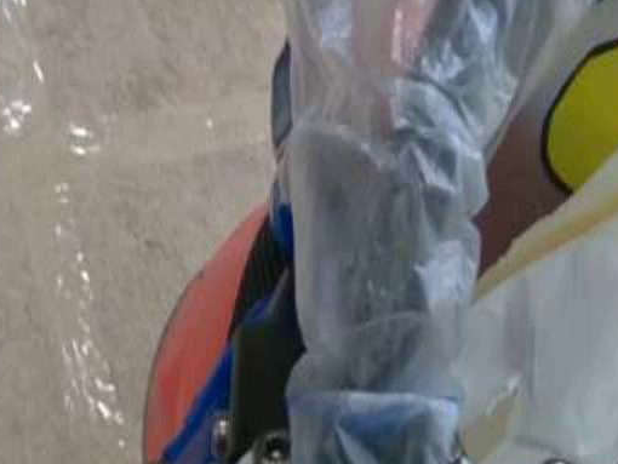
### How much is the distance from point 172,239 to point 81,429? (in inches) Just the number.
6.0

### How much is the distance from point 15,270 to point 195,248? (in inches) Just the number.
6.2

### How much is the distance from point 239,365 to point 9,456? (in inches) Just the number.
14.9

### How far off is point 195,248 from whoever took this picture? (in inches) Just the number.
21.4

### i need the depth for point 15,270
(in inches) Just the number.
18.1

